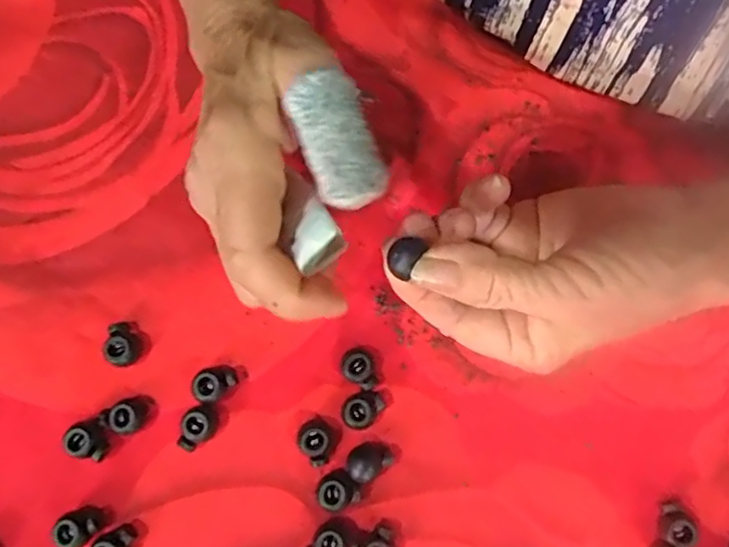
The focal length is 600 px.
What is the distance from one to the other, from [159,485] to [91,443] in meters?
0.03

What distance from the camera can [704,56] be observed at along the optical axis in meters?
0.23

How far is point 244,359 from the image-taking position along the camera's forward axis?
0.28m

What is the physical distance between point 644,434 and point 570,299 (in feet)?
0.33

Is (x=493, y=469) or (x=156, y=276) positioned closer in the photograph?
(x=493, y=469)

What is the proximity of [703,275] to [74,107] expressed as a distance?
0.975 feet

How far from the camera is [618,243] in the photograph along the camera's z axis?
0.21 meters

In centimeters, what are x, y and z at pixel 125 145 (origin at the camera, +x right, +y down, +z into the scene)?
(-11.7, -6.3, 29.9)

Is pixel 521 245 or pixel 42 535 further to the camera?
pixel 42 535

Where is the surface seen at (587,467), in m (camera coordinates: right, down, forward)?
(0.098, 0.085, 0.258)

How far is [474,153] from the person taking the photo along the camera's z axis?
0.28 m

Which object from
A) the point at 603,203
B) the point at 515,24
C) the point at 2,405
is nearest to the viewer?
the point at 603,203

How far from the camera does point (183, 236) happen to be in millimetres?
290

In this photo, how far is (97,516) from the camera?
0.27m

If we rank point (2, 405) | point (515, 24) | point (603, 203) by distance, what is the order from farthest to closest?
point (2, 405)
point (515, 24)
point (603, 203)

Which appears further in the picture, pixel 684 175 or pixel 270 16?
pixel 684 175

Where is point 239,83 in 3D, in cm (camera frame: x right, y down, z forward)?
(-4.3, -6.5, 20.6)

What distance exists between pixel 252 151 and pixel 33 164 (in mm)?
161

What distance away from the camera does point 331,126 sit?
0.18 meters

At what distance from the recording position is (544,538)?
0.831 ft

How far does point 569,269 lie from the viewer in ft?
0.67

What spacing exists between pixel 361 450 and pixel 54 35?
258mm

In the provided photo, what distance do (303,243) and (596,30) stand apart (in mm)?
153
